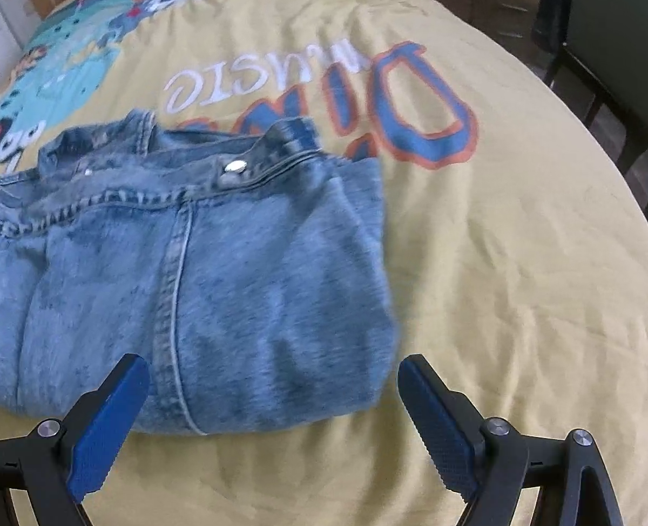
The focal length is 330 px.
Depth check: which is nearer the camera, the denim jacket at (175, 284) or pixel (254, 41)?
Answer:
the denim jacket at (175, 284)
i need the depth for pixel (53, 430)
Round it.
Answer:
about 0.05 m
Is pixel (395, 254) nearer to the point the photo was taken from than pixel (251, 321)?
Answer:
nope
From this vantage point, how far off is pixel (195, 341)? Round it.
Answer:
about 0.17 m
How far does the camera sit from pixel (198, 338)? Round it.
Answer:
about 0.17 m
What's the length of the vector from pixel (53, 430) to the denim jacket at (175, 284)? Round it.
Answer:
about 0.15 m
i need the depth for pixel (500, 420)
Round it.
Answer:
about 0.07 m
